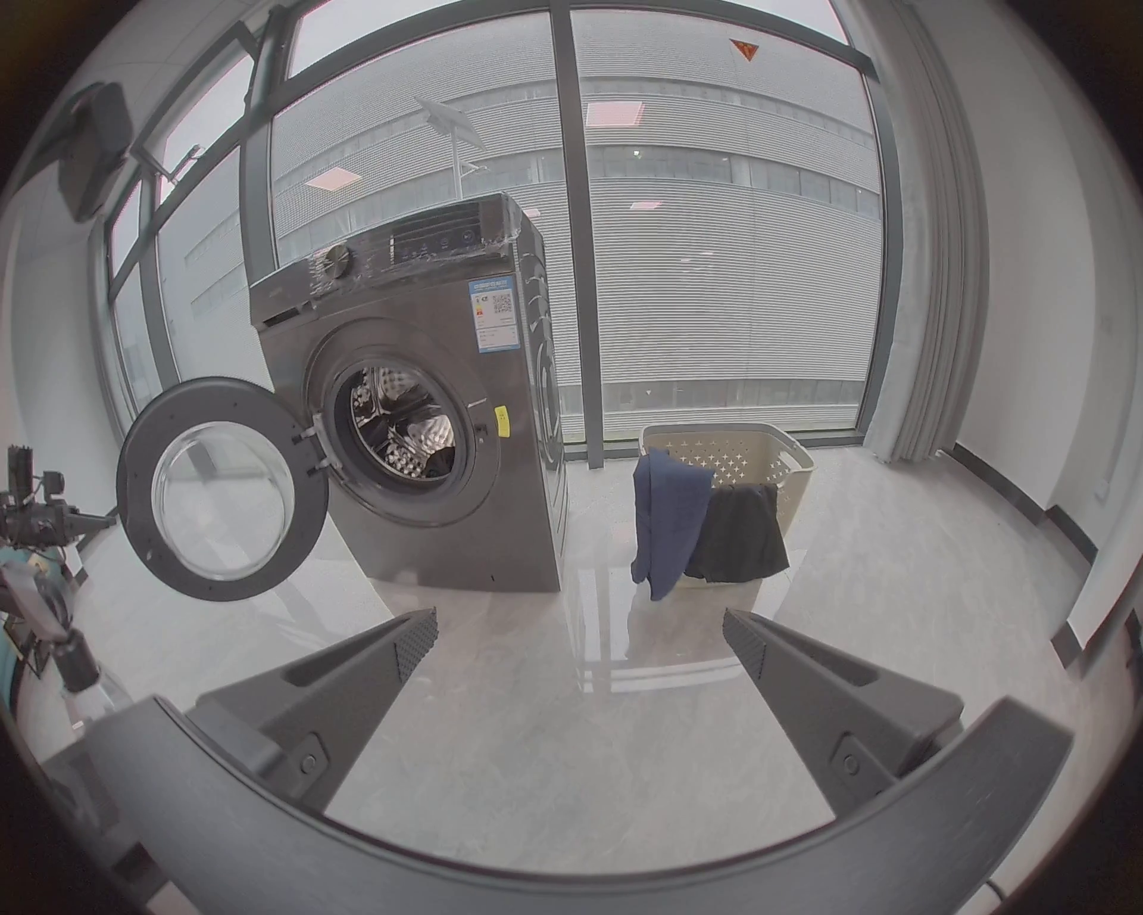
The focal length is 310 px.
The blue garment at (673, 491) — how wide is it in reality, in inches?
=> 4.8 in
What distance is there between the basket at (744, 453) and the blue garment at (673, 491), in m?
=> 0.383 m
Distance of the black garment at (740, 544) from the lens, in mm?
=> 568 mm
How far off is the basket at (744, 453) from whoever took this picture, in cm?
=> 77.6 cm
